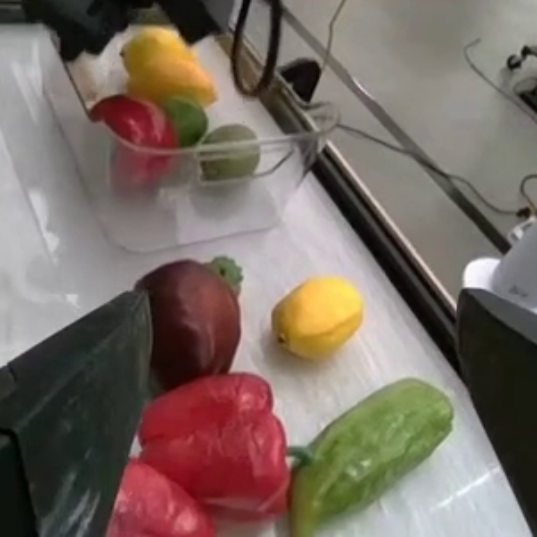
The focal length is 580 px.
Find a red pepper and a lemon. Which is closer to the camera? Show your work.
Red pepper: pixel (213, 436), depth ≈ 28.7 cm
Lemon: pixel (316, 316), depth ≈ 37.7 cm
Compare the depths: 28.7 < 37.7
Closer: red pepper
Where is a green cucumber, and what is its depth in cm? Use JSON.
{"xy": [382, 437], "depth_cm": 32.3}
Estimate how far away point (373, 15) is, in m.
3.356
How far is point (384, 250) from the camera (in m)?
0.488
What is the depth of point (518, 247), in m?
1.725
